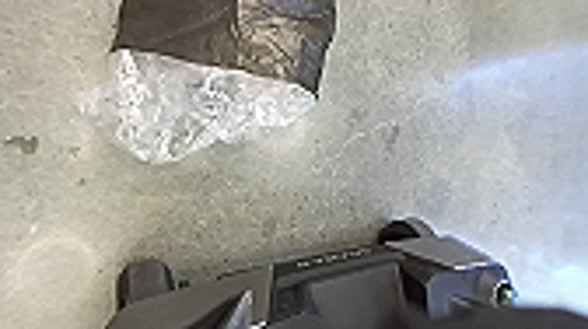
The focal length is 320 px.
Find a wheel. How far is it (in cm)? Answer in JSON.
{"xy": [407, 229], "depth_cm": 74.4}
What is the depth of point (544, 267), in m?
1.27
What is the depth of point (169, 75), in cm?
45.2
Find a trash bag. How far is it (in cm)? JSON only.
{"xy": [215, 71], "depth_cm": 41.9}
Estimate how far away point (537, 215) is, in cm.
122.0
